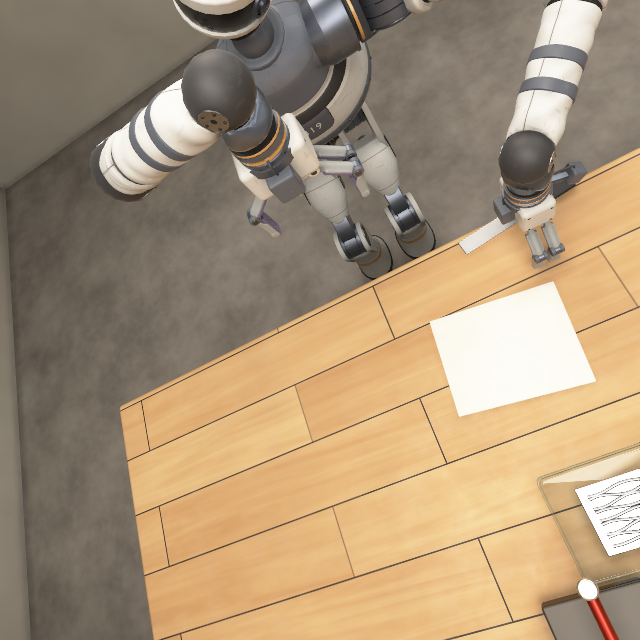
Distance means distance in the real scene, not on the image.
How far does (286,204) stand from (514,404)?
4.830ft

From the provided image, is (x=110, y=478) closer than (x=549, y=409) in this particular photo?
No

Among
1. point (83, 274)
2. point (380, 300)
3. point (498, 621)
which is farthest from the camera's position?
point (83, 274)

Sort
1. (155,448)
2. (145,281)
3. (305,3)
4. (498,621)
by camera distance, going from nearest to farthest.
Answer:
(498,621) < (305,3) < (155,448) < (145,281)

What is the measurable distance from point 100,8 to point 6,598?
261.9 centimetres

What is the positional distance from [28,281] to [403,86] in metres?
2.175

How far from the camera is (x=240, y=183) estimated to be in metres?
2.166

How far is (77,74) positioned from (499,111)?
2094 mm

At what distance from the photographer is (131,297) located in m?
2.247

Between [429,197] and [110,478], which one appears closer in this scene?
[429,197]

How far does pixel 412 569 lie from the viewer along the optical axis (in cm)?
78.1

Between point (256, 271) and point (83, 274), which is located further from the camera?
point (83, 274)

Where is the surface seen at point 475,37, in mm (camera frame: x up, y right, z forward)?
(1121, 617, 1879)

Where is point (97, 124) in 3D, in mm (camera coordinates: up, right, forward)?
(1125, -1280, 2723)

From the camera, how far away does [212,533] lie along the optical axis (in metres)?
0.940

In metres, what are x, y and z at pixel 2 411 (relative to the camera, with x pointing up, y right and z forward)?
(-0.439, -1.524, 2.273)

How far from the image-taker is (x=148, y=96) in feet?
8.549

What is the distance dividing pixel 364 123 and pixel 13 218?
2176 mm

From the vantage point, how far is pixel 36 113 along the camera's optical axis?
8.386 feet

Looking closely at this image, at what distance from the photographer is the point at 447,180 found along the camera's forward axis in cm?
176.2

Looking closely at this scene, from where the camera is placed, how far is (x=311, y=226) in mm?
1948

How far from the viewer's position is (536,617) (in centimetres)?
69.9

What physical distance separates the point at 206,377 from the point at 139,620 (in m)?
1.315
